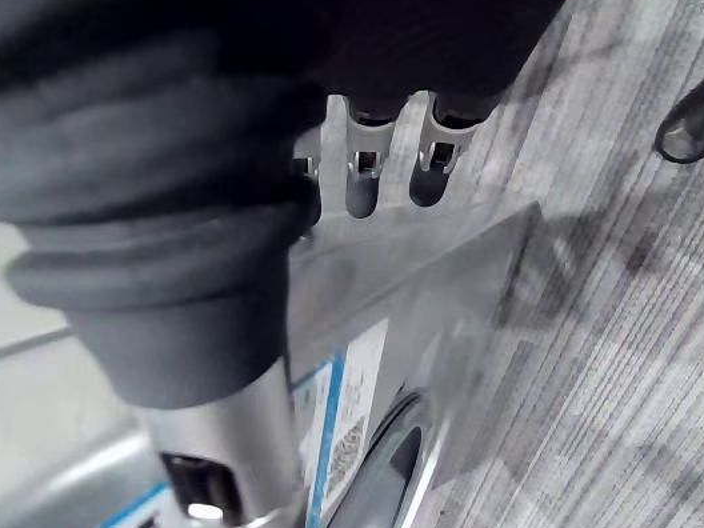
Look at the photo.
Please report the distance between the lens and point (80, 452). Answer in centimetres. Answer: 7.3
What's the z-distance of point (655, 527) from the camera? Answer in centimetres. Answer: 59.7
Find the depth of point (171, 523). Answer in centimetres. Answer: 9.3
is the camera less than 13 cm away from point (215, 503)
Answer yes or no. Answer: Yes
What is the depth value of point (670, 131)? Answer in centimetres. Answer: 47.5
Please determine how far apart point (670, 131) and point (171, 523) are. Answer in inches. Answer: 23.7
